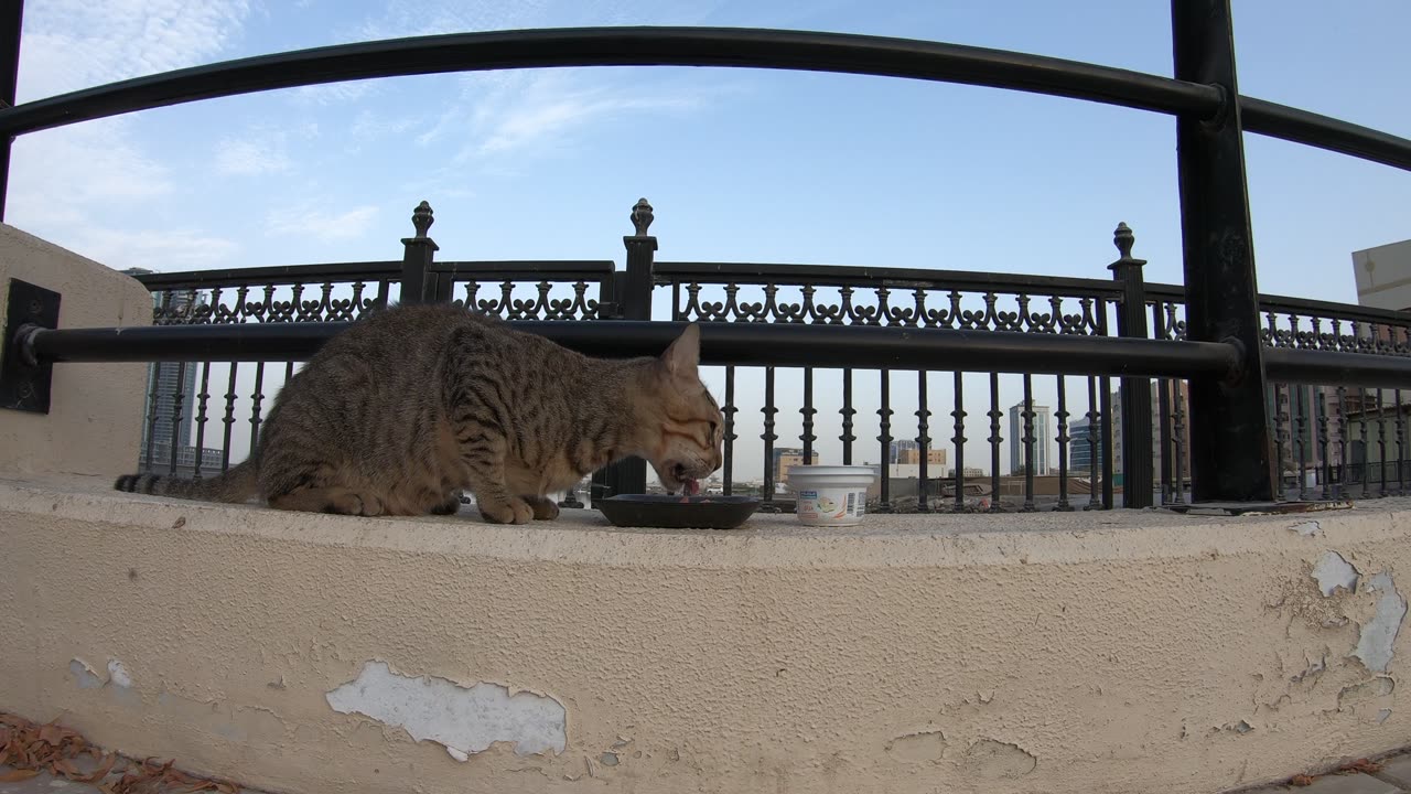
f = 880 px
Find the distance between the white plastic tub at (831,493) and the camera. Approx. 38.5 inches.
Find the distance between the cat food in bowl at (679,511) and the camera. Approx. 35.0 inches.
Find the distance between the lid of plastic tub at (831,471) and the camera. Approx. 38.7 inches.
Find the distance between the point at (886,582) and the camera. Approx. 31.4 inches.
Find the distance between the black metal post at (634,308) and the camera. Approx. 111.8 inches.
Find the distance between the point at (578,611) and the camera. Approx. 31.6 inches.
